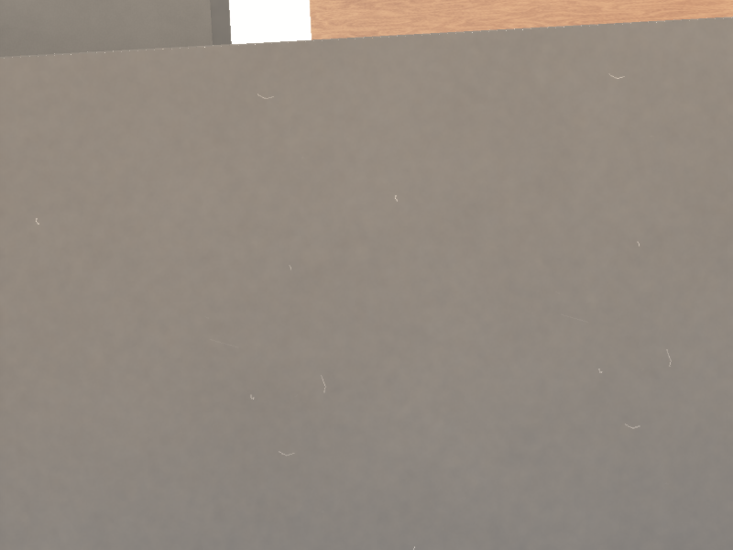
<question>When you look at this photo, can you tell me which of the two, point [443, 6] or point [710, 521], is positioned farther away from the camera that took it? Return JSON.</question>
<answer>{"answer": "point [443, 6]"}</answer>
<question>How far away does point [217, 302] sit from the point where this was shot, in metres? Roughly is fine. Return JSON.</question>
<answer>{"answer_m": 0.72}</answer>
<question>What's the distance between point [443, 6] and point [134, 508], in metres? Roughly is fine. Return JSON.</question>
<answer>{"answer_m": 4.96}</answer>
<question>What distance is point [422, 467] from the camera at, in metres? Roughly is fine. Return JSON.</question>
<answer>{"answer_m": 0.73}</answer>
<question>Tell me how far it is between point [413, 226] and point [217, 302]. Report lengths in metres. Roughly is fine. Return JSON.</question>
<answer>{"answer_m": 0.06}</answer>
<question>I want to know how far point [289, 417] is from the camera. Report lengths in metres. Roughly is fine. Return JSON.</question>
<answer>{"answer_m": 0.72}</answer>
